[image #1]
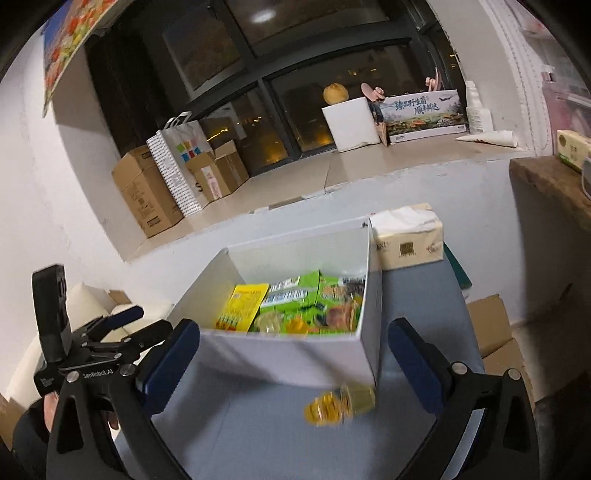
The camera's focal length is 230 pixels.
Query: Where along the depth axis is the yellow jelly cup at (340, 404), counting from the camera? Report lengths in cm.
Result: about 19.4 cm
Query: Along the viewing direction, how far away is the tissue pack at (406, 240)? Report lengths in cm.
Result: about 32.9 cm
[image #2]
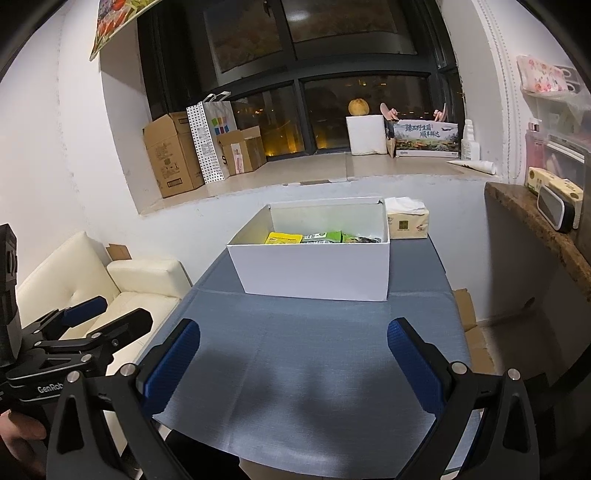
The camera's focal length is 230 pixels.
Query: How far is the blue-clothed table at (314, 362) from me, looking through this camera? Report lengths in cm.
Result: about 30.3 cm
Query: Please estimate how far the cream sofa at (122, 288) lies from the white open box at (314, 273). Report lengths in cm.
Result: about 128.1 cm
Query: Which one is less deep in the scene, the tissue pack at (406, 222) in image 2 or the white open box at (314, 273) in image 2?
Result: the white open box
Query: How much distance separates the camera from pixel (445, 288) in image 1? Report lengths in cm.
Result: about 29.0 cm
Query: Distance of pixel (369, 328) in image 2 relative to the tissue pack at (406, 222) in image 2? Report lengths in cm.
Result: about 29.2 cm
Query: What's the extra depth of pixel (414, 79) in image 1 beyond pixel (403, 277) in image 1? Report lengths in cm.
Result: about 28.2 cm
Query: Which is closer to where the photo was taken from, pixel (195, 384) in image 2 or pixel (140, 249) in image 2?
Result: pixel (195, 384) in image 2
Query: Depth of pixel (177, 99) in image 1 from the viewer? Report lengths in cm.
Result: about 92.6 cm
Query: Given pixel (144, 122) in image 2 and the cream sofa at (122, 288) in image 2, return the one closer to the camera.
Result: pixel (144, 122) in image 2
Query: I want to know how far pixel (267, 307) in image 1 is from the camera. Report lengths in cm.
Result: about 37.0 cm
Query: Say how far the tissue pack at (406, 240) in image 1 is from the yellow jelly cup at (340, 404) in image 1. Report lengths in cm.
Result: about 26.0 cm
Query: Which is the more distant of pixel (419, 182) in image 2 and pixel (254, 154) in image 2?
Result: pixel (254, 154) in image 2
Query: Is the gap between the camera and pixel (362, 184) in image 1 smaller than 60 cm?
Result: yes
